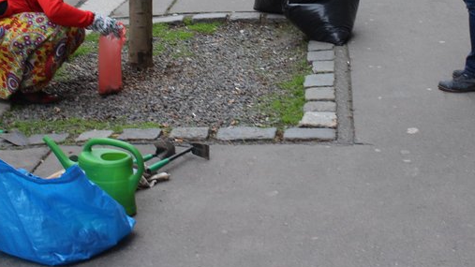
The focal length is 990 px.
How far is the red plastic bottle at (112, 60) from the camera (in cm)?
567.2
